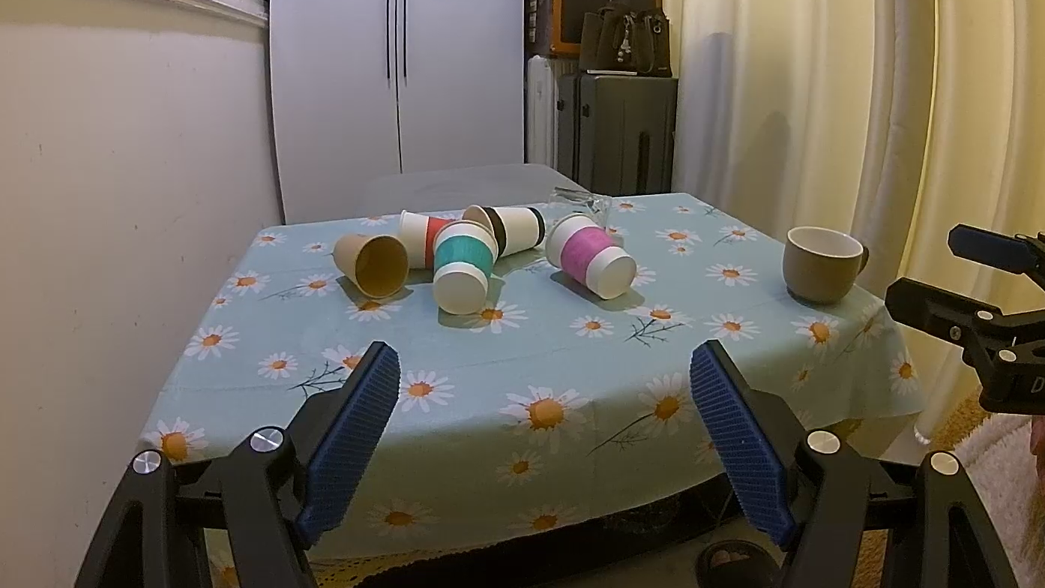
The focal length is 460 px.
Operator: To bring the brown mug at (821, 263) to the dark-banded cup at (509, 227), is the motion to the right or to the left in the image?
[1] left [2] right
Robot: [1] left
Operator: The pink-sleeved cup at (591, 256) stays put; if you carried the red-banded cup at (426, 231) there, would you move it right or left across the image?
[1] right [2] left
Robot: [1] right
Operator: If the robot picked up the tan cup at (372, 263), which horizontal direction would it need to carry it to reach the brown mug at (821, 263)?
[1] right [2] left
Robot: [1] right
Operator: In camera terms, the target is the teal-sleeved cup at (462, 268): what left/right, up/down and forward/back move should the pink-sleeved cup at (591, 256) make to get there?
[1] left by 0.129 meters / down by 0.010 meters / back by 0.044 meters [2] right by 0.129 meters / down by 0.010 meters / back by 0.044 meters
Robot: [1] left by 0.129 meters / down by 0.010 meters / back by 0.044 meters
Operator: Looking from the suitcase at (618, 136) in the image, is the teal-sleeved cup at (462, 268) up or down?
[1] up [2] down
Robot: [2] down
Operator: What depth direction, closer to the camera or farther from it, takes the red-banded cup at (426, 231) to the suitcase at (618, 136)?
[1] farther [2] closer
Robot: [1] farther
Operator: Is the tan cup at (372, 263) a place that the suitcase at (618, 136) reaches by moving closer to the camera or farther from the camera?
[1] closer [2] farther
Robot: [1] closer
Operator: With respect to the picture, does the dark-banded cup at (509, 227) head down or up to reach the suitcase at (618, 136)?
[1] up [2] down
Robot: [1] up
